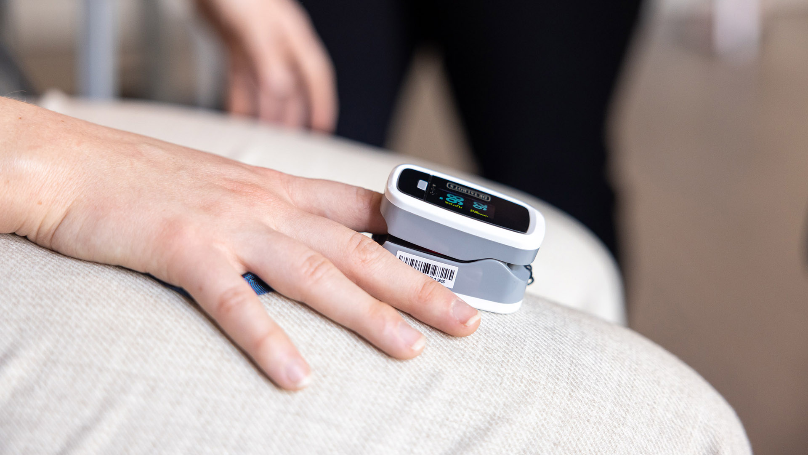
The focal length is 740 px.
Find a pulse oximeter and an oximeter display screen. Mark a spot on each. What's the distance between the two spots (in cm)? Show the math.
Pulse oximeter: pixel (462, 236), depth ≈ 24.3 cm
Oximeter display screen: pixel (464, 200), depth ≈ 25.1 cm
Offset across the image ≈ 1.2 cm
Depth offset = 25.1 − 24.3 = 0.8 cm
Distance = √(offset across the image² + depth offset²) = √(1.2² + 0.8²) = 1.4 cm
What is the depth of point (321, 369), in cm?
22.1
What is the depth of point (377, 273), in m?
0.245
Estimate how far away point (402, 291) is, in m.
0.242
